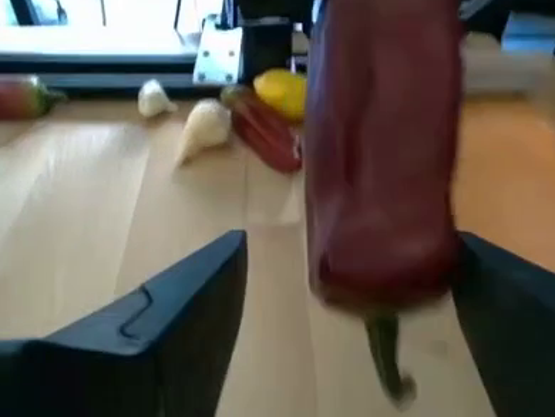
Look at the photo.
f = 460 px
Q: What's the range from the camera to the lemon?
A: Around 0.478 m.
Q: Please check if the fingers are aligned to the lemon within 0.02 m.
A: No.
